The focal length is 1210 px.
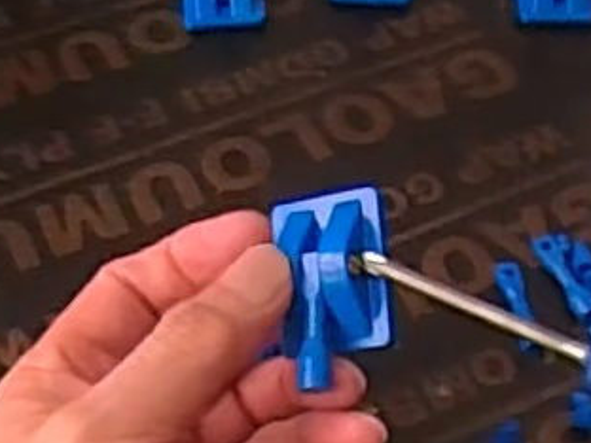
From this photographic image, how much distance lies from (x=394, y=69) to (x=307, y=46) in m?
0.040

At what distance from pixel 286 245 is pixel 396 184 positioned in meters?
0.138

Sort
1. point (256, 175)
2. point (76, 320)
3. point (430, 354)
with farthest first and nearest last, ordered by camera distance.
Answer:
point (256, 175)
point (430, 354)
point (76, 320)

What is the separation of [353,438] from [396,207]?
155 millimetres

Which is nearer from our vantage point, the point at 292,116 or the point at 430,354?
the point at 430,354

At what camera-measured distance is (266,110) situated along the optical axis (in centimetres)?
49.6

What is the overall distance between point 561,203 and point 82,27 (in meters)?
0.218

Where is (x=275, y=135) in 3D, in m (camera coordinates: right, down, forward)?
(-0.008, -0.034, 0.488)

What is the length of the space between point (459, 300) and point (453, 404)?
106 millimetres

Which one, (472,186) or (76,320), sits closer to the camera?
(76,320)

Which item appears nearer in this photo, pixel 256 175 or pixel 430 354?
pixel 430 354

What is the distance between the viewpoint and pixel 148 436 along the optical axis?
0.961 ft

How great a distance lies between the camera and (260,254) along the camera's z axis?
33.0 cm

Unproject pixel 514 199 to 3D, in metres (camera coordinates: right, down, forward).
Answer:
(0.084, -0.008, 0.464)

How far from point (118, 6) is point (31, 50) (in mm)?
43

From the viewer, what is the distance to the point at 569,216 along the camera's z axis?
0.460 metres

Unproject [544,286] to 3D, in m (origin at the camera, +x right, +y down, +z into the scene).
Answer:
(0.091, 0.024, 0.437)

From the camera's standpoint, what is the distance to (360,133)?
0.486m

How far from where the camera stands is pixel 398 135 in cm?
48.5

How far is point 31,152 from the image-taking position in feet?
1.588

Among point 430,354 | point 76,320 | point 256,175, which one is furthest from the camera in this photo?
point 256,175

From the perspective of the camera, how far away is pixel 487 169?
470 mm

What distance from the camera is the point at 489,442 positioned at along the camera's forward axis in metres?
0.398
